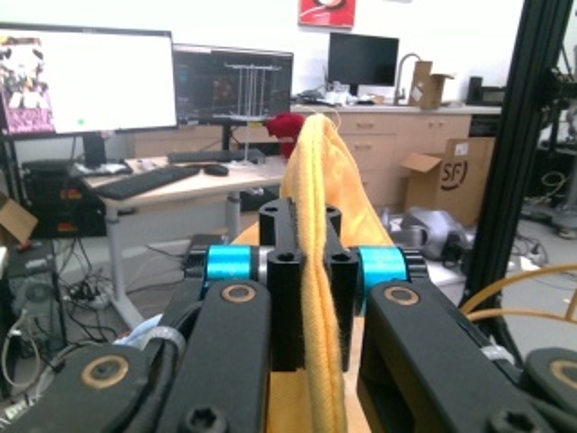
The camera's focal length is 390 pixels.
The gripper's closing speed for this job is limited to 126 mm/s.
camera distance: the yellow fabric at (320, 271) less than the cardboard box at (453, 177)? True or false?

true

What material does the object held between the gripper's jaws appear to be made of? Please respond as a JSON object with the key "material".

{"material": "fabric"}

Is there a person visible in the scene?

No, there is not.

Give the depth of the point at (350, 67) relative to the camera.

It's 10.1 feet away.

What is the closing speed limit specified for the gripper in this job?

The gripper's closing speed is limited to 126 mm/s.

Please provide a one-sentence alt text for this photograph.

A black robotic gripper with bright blue parts holds a yellow cloth in a cluttered office or laboratory space.

Give me the range from the camera to the point at (399, 83).

Approximately 11.2 feet.

